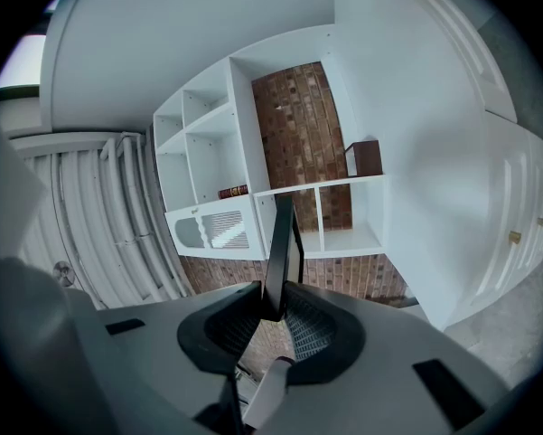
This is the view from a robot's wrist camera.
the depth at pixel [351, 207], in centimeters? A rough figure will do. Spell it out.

Seventy-one centimetres.

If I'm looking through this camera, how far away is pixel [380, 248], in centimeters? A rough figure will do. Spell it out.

Forty-four centimetres.

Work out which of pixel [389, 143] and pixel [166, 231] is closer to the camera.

Pixel [389, 143].

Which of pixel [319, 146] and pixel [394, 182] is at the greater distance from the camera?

Pixel [319, 146].

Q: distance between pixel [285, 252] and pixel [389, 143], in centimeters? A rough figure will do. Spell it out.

Forty-seven centimetres.

